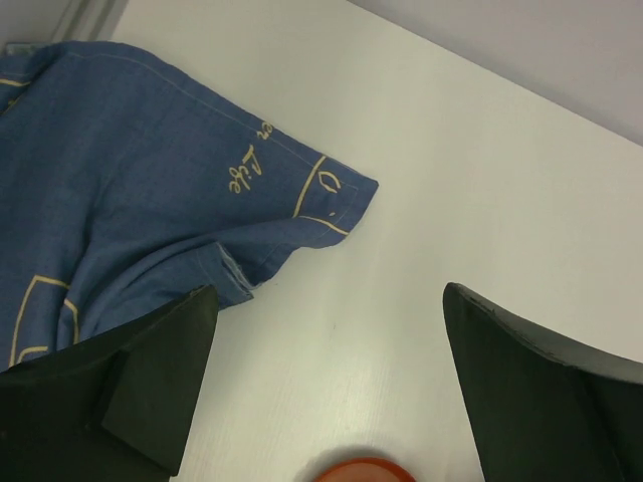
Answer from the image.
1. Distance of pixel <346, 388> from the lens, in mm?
The depth is 460 mm.
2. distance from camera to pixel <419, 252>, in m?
Somewhere near 0.509 m.
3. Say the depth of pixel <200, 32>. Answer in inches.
Close to 18.6 in.
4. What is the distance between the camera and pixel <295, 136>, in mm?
Maybe 487 mm.
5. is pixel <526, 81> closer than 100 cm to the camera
Yes.
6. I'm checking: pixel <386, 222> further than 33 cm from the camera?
Yes.
